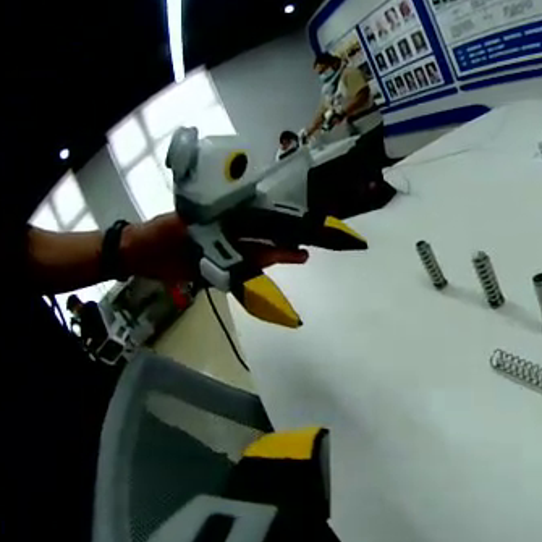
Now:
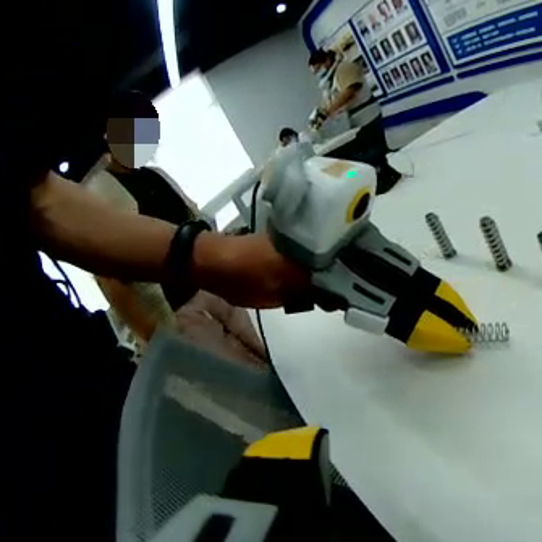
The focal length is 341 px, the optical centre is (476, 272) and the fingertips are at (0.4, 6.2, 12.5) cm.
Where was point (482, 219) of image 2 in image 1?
[476, 254]
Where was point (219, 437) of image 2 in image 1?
[201, 456]
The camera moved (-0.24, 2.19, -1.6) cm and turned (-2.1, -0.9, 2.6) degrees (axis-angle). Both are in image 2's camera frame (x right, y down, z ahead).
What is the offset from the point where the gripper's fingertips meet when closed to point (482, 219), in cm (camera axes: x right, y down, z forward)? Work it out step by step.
Same point in image 1: (476, 254)
Lens distortion: small
Corrected for the turn = (476, 254) rotated by (2.1, 0.9, -2.6) degrees = (480, 241)
Disparity in y = 241 − 219 = 22 px
Pixels from centre = 241 − 272 = -31 px
Depth = (focal length × move down − pixels from centre × move ahead) ÷ disparity = (341 × 2.19 − (-31) × (-1.6)) ÷ 22 = (746.79 − 49.6) ÷ 22 = 697.19 ÷ 22 = 31.7 cm
Right of the camera = (x − centre x) × depth ÷ focal length = (482 − 476) × 31.7 ÷ 341 = 0.6 cm
Down from the camera = (y − centre y) × depth ÷ focal length = (219 − 272) × 31.7 ÷ 341 = -4.9 cm
From the fingertips = (right, down, depth) − fingertips = (0.6, -4.9, 31.7) − (0.4, 6.2, 12.5) = (0.2, -11.1, 19.2) cm
Between the fingers? no
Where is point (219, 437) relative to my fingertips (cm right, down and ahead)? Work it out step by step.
Same point in image 1: (201, 456)
Lens distortion: too large to triangulate
Depth by eye ≈ 21.6 cm
Right of the camera ≈ -23.3 cm
Down from the camera ≈ 15.0 cm
From the fingertips = (right, down, depth) − fingertips = (-23.3, 15.0, 21.6) − (0.4, 6.2, 12.5) = (-23.7, 8.8, 9.1) cm
Between the fingers? no
